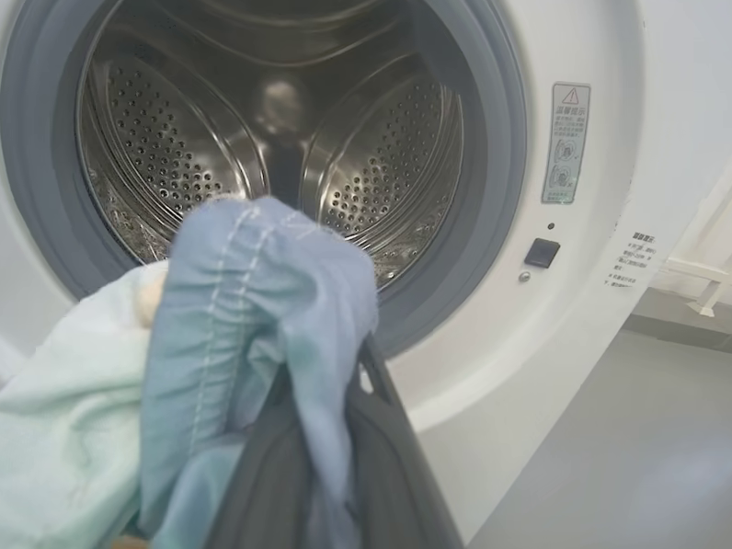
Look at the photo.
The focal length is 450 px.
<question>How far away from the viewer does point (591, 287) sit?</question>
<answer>13.8 inches</answer>
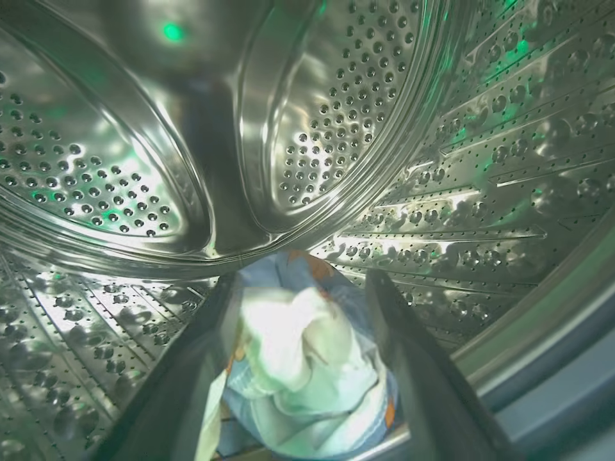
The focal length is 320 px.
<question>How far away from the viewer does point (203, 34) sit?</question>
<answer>10.3 inches</answer>
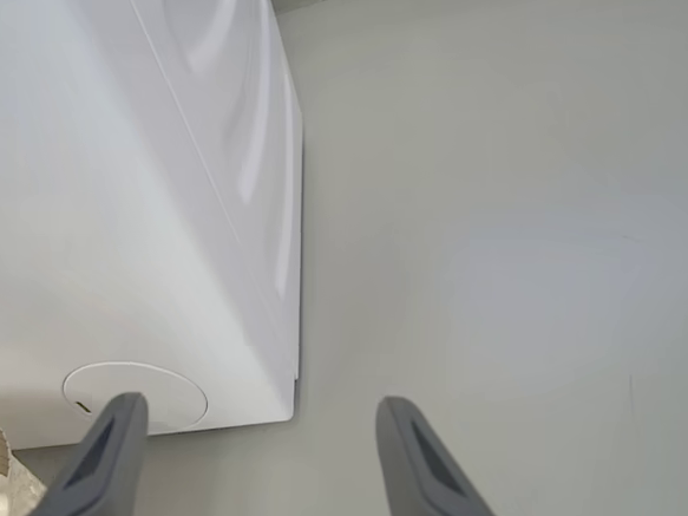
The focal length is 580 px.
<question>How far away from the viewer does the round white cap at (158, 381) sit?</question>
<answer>14.7 inches</answer>
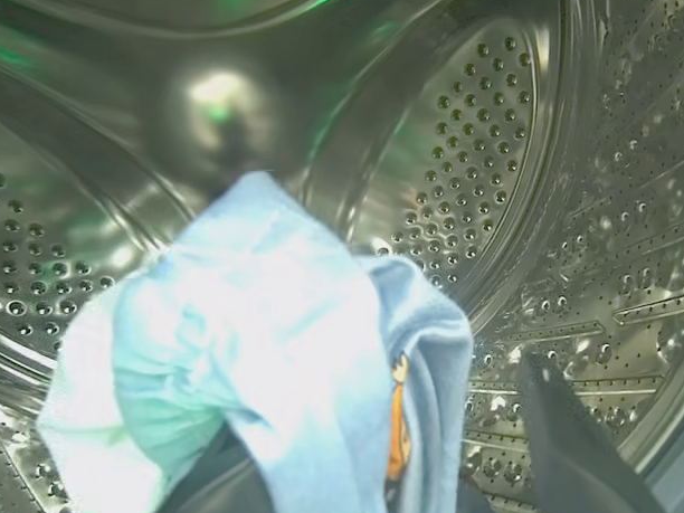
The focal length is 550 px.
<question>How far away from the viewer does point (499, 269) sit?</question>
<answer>16.2 inches</answer>
